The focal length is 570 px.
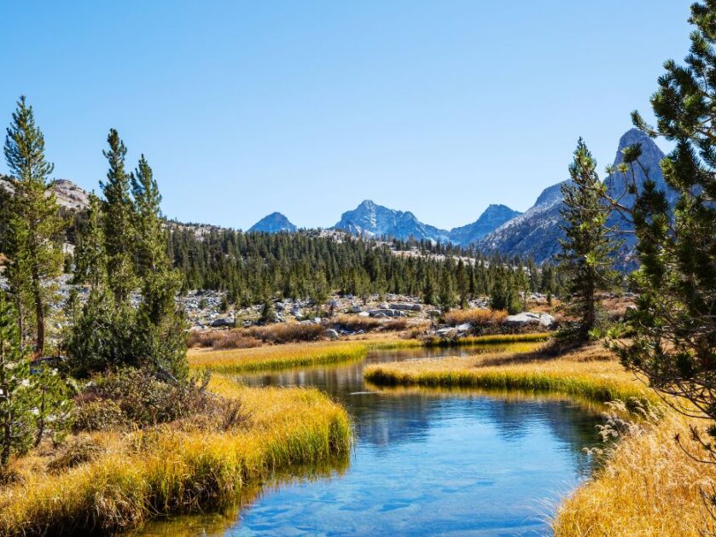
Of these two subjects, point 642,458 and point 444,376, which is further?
point 444,376

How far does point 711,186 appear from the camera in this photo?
6.28 metres

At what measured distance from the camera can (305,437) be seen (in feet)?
62.0

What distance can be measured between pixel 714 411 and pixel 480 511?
9361 millimetres

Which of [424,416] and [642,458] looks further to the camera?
[424,416]

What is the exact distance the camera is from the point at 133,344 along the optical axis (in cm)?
2593

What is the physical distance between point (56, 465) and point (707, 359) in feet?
48.0

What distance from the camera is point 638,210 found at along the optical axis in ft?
21.2

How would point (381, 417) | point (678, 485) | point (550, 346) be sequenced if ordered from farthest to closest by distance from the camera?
point (550, 346) → point (381, 417) → point (678, 485)

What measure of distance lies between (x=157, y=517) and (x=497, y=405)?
18542 mm

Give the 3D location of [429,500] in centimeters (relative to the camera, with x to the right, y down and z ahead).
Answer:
(186, 602, 1477)

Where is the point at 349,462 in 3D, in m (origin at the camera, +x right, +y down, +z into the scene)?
(-0.28, 6.34, 18.62)

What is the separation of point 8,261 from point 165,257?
1621cm

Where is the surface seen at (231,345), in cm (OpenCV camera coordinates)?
(-1576, 958, 7083)

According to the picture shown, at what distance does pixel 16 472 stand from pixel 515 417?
18.6 m

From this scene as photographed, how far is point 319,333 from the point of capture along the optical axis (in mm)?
77465

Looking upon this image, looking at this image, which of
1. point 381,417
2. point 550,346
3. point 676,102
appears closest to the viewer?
point 676,102

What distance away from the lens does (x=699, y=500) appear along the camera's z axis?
994 centimetres

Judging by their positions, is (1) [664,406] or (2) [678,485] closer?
(2) [678,485]

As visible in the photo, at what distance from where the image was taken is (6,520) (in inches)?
462

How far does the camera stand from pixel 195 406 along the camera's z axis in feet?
64.1

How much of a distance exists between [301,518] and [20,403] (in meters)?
7.27

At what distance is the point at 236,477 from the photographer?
49.8ft
